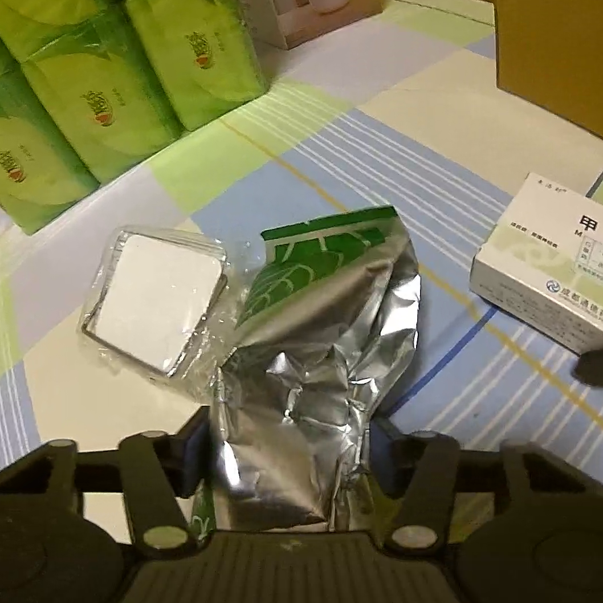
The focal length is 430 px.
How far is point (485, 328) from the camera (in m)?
0.17
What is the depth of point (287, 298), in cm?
13.2
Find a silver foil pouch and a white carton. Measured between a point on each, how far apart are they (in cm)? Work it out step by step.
Silver foil pouch: pixel (325, 334), depth: about 12.8 cm
White carton: pixel (566, 264), depth: about 15.0 cm
Gap across the image: about 10.8 cm
Depth gap = 15.0 - 12.8 = 2.2 cm
Straight-line distance = sqrt(gap across the image^2 + depth gap^2) = sqrt(10.8^2 + 2.2^2) = 11.0 cm
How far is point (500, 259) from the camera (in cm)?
16.0
